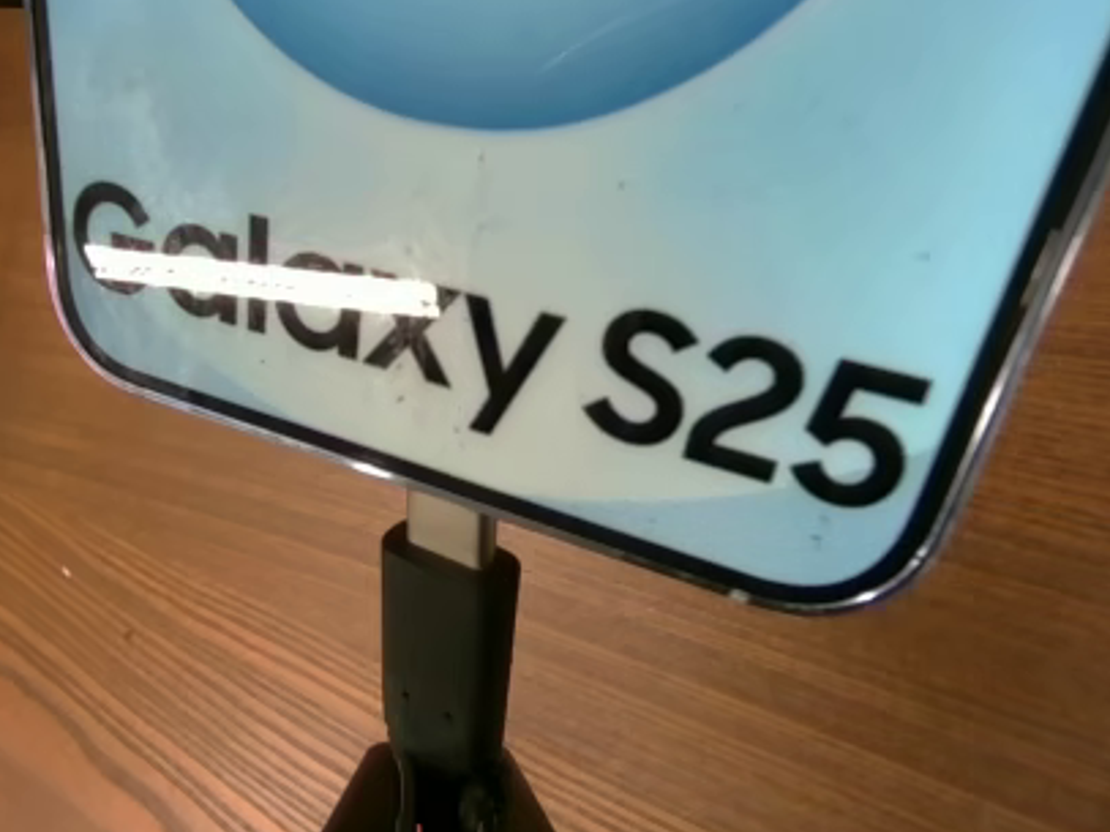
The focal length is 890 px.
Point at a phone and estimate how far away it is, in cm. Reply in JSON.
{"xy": [593, 244], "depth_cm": 5.4}
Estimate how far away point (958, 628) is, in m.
0.27
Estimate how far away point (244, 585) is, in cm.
43.2
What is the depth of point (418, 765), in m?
0.09
